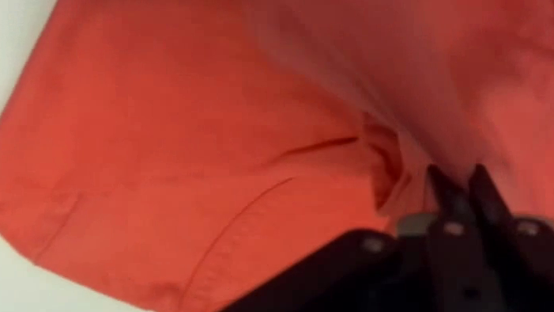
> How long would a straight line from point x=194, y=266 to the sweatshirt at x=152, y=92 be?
approximately 99 millimeters
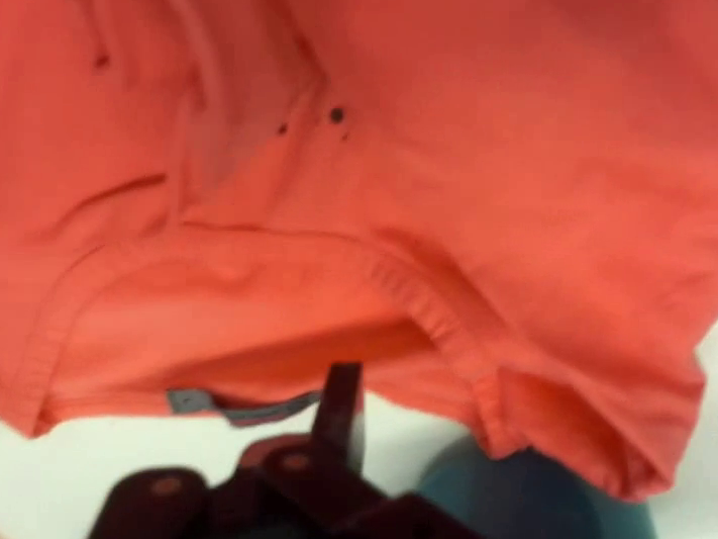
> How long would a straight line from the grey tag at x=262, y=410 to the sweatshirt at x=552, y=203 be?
approximately 140 millimeters
